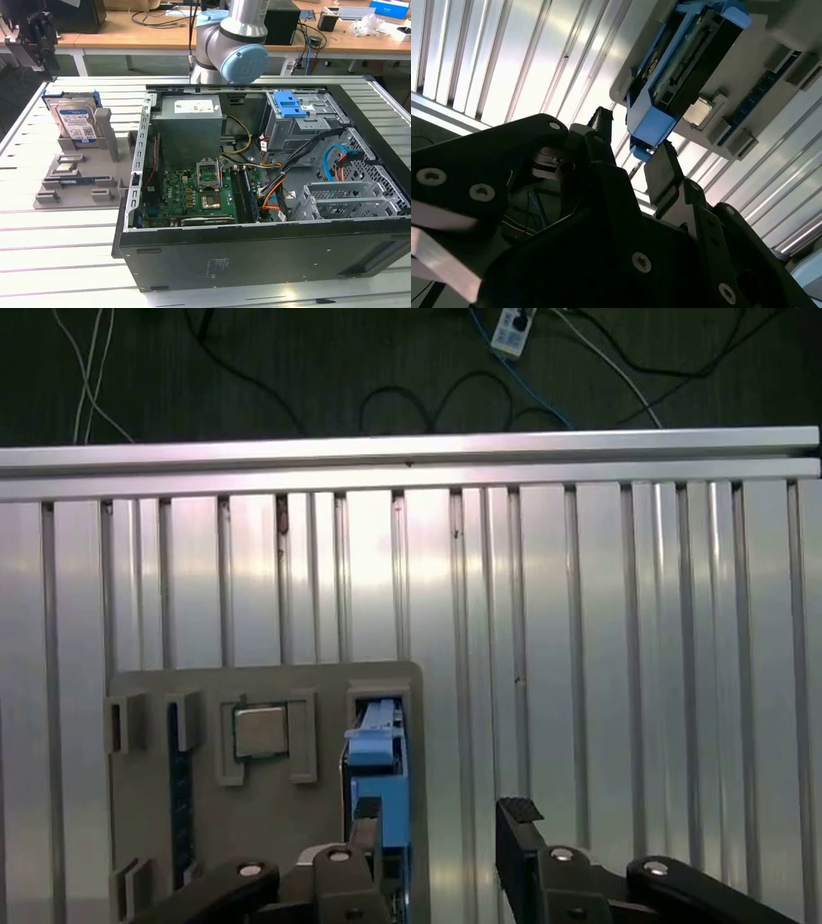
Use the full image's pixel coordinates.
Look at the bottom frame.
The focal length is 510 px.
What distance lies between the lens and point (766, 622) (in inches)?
13.97

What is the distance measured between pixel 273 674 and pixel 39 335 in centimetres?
135.6

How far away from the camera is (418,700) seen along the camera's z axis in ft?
1.125

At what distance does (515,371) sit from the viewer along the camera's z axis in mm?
1203

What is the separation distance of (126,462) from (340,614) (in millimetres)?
179

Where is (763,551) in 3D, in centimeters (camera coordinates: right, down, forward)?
(25.1, -5.1, 35.6)

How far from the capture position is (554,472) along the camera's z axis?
1.156 ft

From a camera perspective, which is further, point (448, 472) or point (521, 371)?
point (521, 371)

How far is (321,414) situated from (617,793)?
1.095m

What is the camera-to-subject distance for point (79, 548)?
0.345 meters

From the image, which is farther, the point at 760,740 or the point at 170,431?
the point at 170,431

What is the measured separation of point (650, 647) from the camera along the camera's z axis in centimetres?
35.3

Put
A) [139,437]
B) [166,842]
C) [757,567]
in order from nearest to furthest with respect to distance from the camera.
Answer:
[166,842] < [757,567] < [139,437]

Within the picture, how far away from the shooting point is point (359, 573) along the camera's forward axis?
1.144 feet

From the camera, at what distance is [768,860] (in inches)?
13.86

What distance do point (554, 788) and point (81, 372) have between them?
1399 millimetres

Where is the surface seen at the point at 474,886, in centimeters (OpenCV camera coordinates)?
(4.5, 18.2, 34.8)
